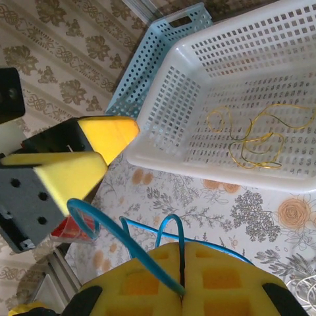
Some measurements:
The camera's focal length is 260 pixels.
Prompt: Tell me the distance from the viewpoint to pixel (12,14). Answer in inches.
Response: 23.5in

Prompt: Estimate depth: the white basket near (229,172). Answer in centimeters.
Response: 28.6cm

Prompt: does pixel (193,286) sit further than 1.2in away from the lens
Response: yes

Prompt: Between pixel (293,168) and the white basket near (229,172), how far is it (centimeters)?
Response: 11.6cm

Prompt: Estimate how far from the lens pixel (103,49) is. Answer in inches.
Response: 28.5in

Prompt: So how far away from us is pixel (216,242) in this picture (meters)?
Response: 0.381m

